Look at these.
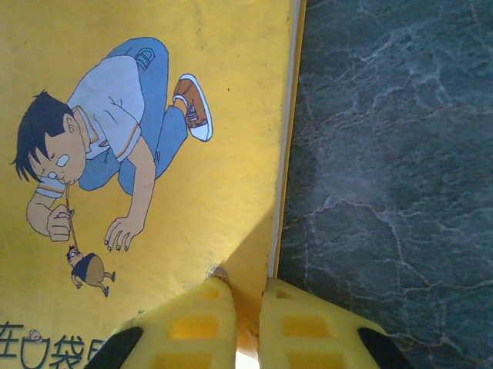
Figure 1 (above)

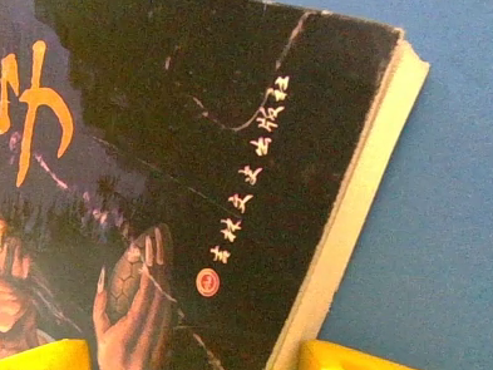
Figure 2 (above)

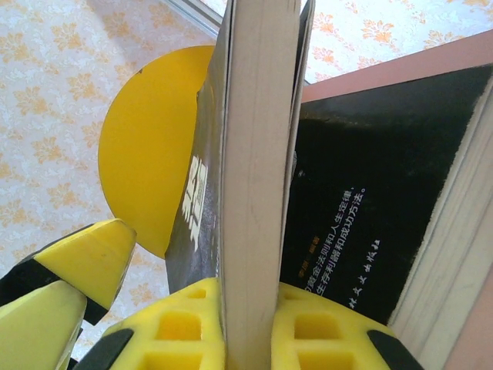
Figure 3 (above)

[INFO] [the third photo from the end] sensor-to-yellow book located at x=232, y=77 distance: 88 millimeters
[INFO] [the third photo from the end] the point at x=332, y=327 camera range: 67 millimeters
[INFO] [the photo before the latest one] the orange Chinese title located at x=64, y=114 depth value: 115 millimeters
